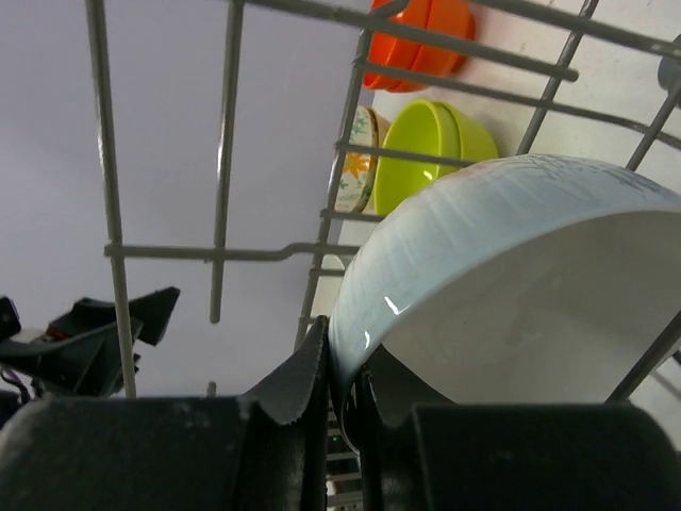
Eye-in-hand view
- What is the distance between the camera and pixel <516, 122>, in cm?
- 30.4 centimeters
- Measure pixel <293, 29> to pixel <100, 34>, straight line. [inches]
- 21.0 inches
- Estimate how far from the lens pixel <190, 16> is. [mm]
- 541 millimeters
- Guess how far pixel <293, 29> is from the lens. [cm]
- 57.6 centimeters
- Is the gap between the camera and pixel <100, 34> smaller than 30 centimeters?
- yes
